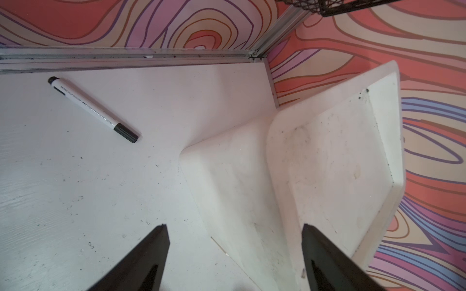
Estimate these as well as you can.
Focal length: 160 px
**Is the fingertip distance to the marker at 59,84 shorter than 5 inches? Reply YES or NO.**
NO

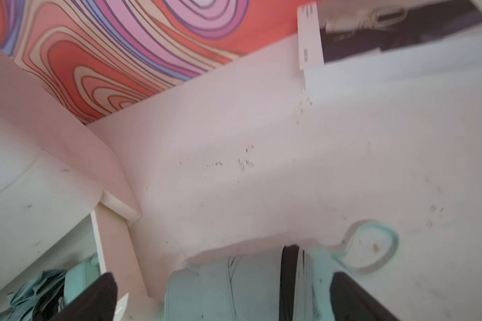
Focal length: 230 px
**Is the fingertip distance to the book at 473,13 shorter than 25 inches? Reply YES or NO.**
YES

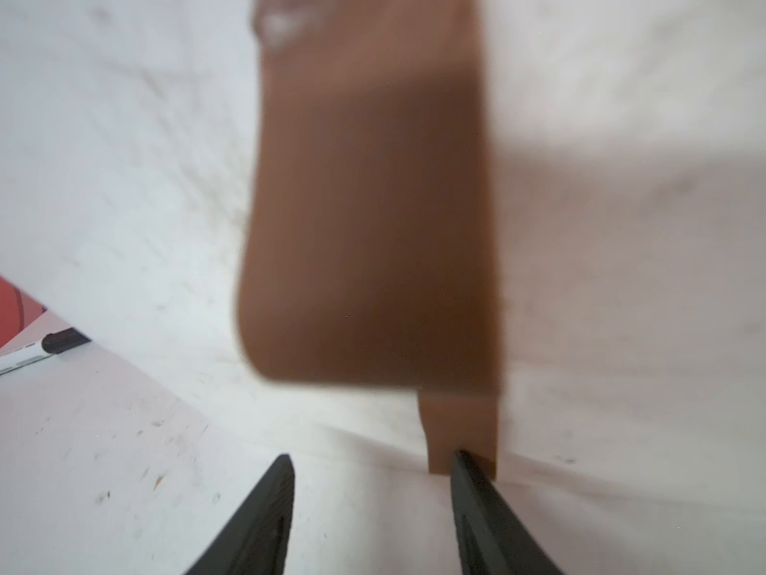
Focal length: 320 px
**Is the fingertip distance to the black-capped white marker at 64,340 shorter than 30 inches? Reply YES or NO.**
YES

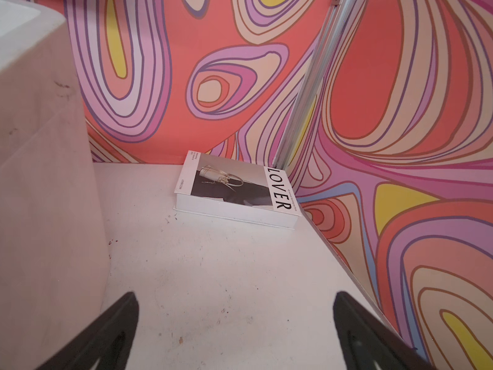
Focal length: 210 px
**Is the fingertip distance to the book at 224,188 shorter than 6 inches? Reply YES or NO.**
NO

